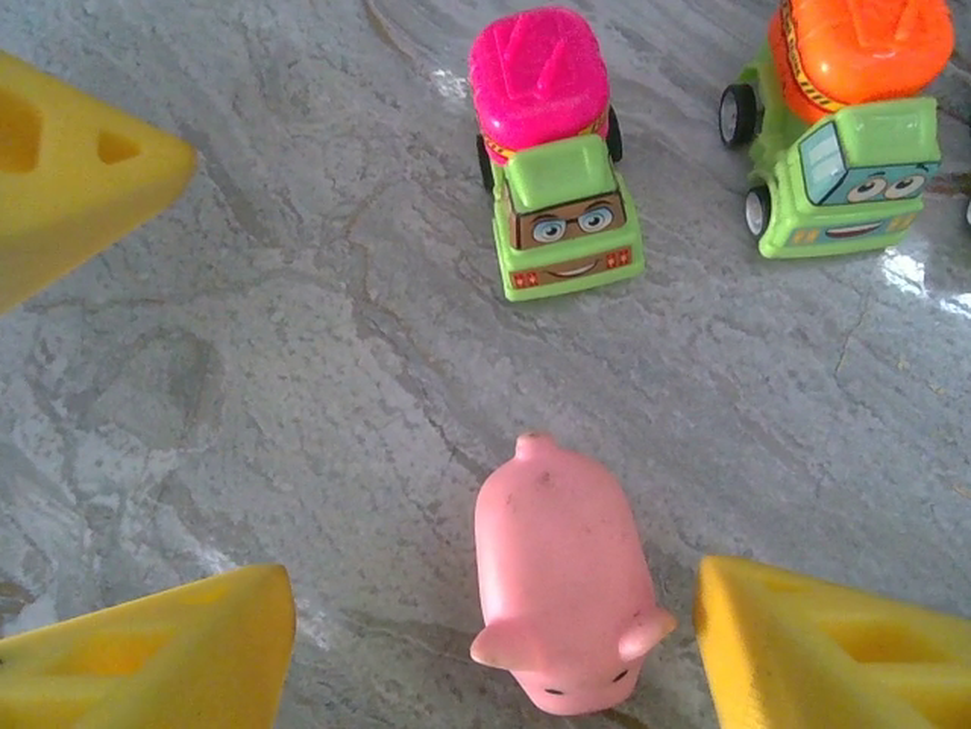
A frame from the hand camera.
Counting items across the picture from one side, which side, left or right, should you count from for the pink toy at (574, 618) to be counted after the orange-topped truck?
=> Right.
Does moving the pink toy leftward, as the camera sees it, eat into the gap between it and the orange-topped truck?
=> No.
